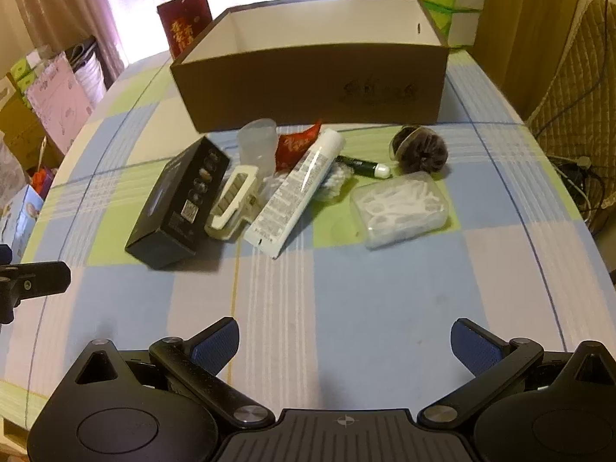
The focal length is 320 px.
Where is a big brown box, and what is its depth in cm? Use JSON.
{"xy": [312, 87], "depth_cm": 34.3}
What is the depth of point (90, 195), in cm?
36.6
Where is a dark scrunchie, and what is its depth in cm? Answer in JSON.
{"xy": [422, 152], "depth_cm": 31.4}
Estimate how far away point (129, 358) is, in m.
0.073
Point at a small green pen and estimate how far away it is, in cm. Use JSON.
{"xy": [361, 167], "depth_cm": 34.0}
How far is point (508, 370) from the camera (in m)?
0.071
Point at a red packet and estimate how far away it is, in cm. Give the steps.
Position in the image: (296, 145)
Opposite edges: (282, 134), (305, 152)
Apparent size = √((305 - 282)² + (152 - 134)²) = 29 px
Actual size ≈ 3.0 cm
Depth = focal length · actual size / apparent size = 320 · 3.0 / 29 = 33.1 cm
